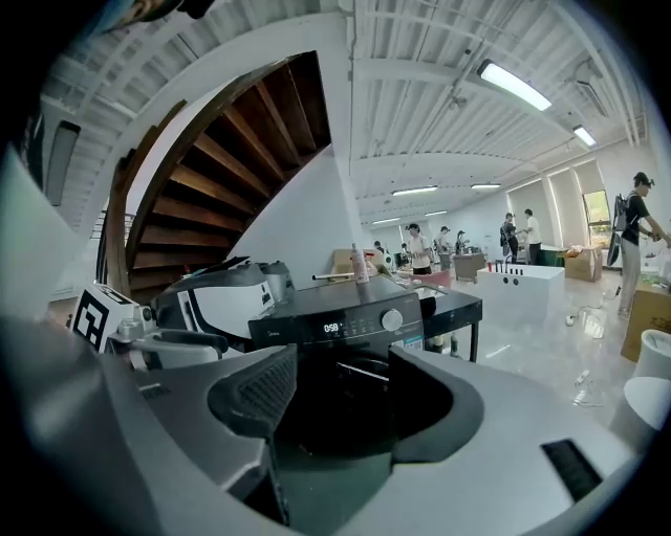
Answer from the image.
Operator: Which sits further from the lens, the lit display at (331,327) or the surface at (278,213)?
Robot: The surface at (278,213).
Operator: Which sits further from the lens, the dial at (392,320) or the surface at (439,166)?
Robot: The surface at (439,166).
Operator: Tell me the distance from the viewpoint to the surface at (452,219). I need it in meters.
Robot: 4.380 m.
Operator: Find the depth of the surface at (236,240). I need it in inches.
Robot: 73.2 in.
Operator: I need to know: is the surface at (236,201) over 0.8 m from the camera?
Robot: Yes.
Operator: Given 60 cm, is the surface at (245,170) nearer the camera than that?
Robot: No.
